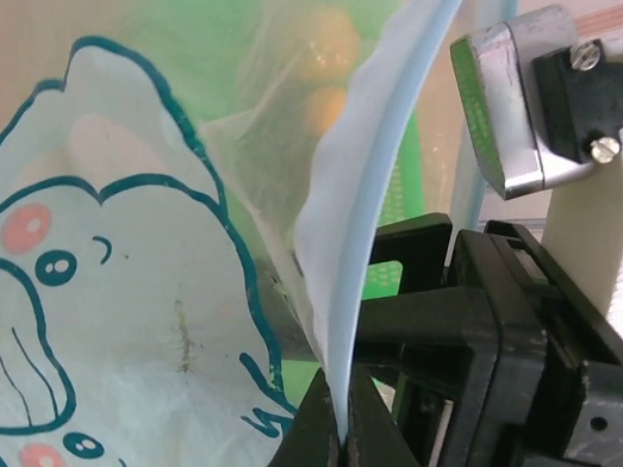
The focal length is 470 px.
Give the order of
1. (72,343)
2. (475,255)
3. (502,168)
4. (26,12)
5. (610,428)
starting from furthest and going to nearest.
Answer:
(26,12) → (72,343) → (475,255) → (502,168) → (610,428)

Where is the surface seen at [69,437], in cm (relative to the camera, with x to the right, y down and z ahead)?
(-12.5, 10.5, 24.5)

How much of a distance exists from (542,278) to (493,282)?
0.061 ft

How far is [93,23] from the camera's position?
0.948 feet

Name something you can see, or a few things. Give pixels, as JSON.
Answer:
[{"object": "pale blue zipper", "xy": [356, 217]}]

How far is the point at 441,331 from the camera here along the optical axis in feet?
0.320

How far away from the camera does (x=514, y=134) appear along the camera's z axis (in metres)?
0.104

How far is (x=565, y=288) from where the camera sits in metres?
0.113

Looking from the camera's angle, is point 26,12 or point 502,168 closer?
point 502,168

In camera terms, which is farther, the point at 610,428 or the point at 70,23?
the point at 70,23

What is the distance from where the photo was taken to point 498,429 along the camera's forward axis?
3.73 inches

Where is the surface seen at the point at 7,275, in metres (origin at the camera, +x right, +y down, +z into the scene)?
(-0.159, 0.022, 0.249)

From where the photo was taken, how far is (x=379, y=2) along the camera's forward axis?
40.9cm

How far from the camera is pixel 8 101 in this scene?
28.1 centimetres

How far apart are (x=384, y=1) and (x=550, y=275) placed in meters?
0.366

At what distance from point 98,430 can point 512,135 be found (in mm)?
243

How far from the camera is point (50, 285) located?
0.250 meters

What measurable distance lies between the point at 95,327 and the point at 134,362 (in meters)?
0.028
